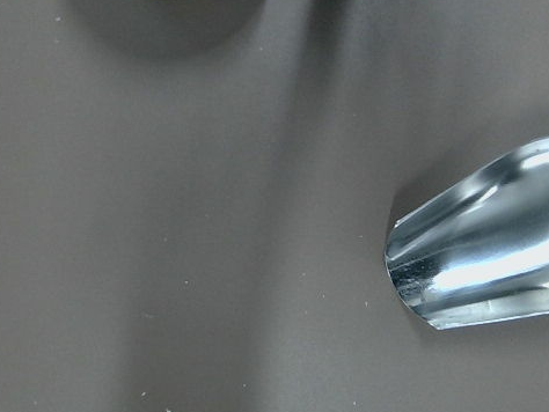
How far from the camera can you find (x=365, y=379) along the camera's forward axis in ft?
1.086

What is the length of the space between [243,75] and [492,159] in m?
0.166

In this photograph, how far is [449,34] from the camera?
0.336 meters

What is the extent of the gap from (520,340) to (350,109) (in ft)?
0.591

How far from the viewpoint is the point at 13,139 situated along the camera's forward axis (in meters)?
0.353

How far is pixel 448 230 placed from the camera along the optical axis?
0.311 meters

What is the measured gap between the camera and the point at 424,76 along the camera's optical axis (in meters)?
0.336

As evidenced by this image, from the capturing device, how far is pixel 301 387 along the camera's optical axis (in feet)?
1.094

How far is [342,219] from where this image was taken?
1.103 feet

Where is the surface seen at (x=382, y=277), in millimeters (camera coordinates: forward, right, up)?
(333, 68, -45)

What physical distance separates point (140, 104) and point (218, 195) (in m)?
0.076

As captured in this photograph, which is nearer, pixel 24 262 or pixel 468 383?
pixel 468 383

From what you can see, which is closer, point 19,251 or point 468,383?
point 468,383

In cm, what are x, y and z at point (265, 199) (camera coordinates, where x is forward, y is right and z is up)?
(34.0, -0.5, 0.4)

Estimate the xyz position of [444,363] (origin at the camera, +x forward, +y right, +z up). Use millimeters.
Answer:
(328, 106, -99)

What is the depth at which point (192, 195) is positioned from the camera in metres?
0.343

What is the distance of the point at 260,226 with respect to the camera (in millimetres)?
340

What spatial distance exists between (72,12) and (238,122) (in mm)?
128

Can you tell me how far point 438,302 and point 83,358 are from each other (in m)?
0.225
